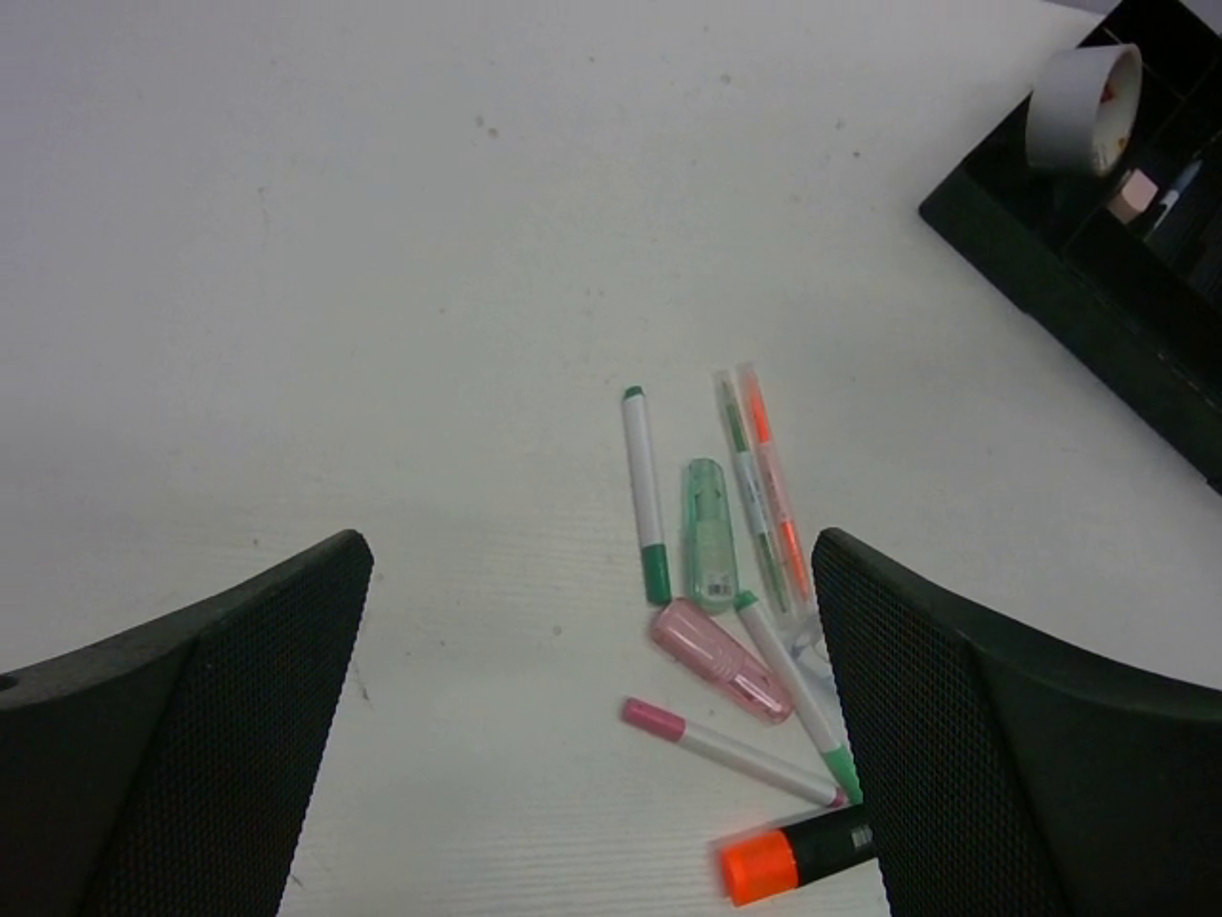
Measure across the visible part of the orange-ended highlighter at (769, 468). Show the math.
Actual span ≈ 15.2 cm
Opposite edges: (742, 363), (808, 613)
Apparent span = √((808 − 742)² + (613 − 363)²) = 259 px
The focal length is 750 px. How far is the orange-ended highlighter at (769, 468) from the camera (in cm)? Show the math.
Distance from the camera = focal length × actual span / apparent span = 750 × 15.2 / 259 = 44.0 cm
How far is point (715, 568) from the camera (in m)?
0.397
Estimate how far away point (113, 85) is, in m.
0.420
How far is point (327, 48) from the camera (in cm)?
46.0
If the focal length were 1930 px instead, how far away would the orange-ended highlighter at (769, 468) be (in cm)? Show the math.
Distance from the camera = focal length × actual span / apparent span = 1930 × 15.2 / 259 = 113.3 cm
